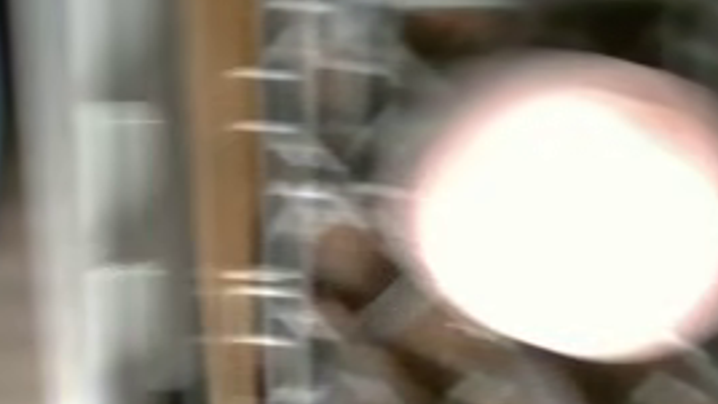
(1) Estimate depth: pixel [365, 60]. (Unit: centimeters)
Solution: The depth is 27 cm.
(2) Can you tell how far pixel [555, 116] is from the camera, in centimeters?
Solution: 17 cm, roughly.
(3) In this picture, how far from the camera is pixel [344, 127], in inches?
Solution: 11 in.
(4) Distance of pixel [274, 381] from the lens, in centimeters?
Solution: Looks like 28 cm.
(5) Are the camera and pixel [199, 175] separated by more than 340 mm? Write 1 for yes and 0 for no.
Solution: 0
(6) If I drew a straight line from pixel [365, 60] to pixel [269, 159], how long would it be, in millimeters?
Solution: Around 41 mm.
